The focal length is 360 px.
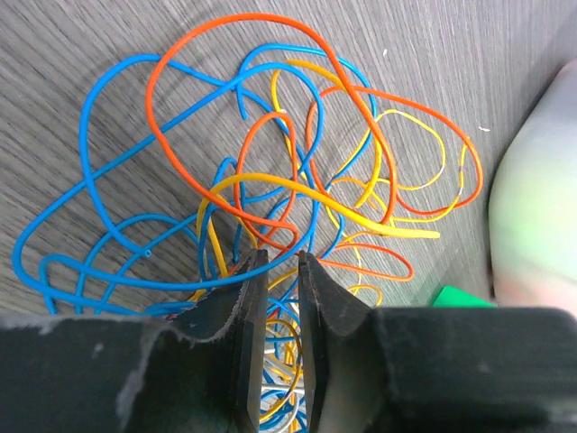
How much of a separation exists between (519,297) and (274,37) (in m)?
0.418

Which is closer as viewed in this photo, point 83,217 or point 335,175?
point 83,217

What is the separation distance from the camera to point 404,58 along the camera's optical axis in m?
0.192

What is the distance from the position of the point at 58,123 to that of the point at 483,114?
0.292m

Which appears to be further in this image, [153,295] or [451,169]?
[451,169]

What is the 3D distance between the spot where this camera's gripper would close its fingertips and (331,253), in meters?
0.060

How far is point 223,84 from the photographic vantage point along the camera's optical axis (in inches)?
4.95

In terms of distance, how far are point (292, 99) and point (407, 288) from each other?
0.196 metres

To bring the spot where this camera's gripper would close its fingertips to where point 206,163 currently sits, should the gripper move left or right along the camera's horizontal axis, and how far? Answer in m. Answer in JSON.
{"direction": "left", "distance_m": 0.028}

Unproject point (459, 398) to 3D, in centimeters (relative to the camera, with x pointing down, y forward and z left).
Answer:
(1.5, 3.0, -1.5)

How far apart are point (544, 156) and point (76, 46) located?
13.64 inches

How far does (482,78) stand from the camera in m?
0.262

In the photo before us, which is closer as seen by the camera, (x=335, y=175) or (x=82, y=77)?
(x=82, y=77)

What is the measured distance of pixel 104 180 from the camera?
111 mm

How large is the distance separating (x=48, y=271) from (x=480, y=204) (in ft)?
1.131

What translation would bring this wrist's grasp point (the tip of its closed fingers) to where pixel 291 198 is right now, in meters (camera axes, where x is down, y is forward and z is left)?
(-0.027, 0.009, -0.004)

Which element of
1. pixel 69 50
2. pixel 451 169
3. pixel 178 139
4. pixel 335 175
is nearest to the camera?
pixel 69 50

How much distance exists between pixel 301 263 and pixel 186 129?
6.5 centimetres

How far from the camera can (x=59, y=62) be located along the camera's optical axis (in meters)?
0.094

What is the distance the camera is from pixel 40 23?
8.9 cm

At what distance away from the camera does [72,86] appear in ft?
0.321

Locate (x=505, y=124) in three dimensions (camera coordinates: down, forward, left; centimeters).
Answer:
(-8.5, 31.7, -19.6)

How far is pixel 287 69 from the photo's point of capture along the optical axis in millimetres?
137

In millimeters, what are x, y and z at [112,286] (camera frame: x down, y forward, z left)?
(23, 121, 61)

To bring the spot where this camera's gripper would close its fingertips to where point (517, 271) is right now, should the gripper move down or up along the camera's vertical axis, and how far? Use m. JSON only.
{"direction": "down", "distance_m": 0.037}

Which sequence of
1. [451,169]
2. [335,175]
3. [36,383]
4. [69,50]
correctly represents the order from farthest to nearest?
[451,169] > [335,175] > [69,50] > [36,383]

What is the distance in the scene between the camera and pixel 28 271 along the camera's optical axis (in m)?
0.104
